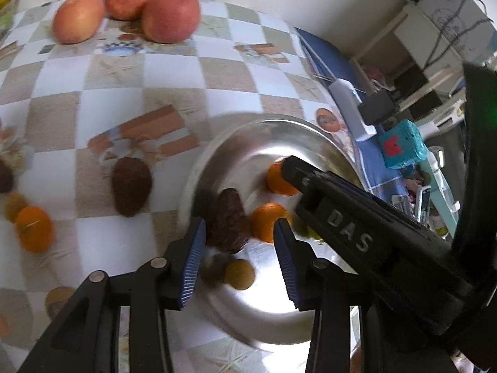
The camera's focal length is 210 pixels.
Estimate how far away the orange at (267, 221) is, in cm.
18.0
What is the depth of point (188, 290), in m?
0.075
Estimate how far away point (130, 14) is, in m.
0.212
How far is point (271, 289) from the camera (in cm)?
17.7
